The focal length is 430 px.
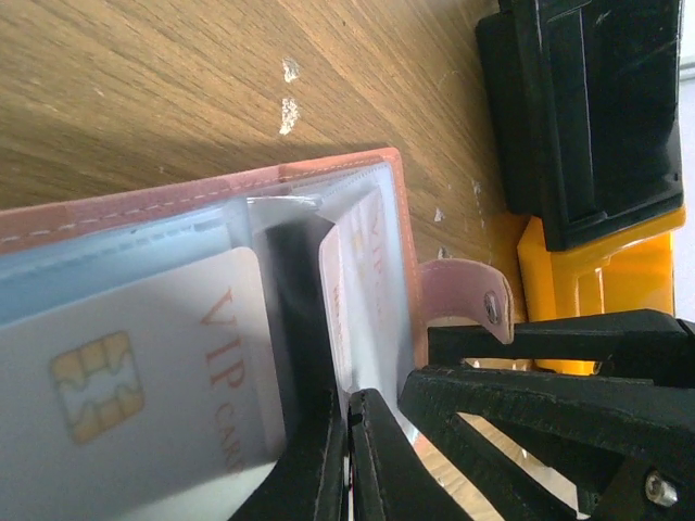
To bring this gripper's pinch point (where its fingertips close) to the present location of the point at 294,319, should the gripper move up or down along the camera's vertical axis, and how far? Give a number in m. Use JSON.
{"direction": "up", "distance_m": 0.023}

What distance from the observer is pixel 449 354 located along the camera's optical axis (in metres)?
0.150

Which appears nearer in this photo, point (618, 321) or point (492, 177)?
point (618, 321)

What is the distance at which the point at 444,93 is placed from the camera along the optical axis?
0.169 m

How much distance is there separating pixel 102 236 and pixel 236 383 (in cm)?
3.3

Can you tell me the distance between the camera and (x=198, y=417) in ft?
0.225

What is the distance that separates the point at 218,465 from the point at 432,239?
0.373ft

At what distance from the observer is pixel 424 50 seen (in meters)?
0.155

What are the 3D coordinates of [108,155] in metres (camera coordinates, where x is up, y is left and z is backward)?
(0.017, 0.038, -0.067)

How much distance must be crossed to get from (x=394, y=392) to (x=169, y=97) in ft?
0.306

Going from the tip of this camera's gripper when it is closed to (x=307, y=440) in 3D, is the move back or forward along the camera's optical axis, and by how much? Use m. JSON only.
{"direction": "back", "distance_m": 0.025}

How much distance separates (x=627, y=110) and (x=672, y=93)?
0.026 meters

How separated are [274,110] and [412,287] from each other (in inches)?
2.66

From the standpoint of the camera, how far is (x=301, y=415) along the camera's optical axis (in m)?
0.091

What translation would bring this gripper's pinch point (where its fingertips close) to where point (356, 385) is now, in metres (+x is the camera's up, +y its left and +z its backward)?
(0.005, -0.002, -0.007)

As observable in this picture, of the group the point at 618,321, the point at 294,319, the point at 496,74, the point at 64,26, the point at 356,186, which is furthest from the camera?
the point at 496,74

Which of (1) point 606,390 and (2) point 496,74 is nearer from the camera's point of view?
(1) point 606,390

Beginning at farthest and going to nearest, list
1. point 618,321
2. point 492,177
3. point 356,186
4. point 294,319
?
point 492,177 → point 618,321 → point 356,186 → point 294,319

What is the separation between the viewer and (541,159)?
18.9 centimetres

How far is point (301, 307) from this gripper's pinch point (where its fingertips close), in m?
0.028

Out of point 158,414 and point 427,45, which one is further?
point 427,45

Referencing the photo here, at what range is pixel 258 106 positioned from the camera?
0.092m

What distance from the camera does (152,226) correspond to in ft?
0.222

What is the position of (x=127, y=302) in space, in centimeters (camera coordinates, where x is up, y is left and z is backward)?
(-0.5, 3.1, -6.1)

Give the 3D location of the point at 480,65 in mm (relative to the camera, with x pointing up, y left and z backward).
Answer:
(95, -64, -202)

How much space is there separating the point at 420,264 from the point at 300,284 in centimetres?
6.7

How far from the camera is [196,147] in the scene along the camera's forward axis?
80mm
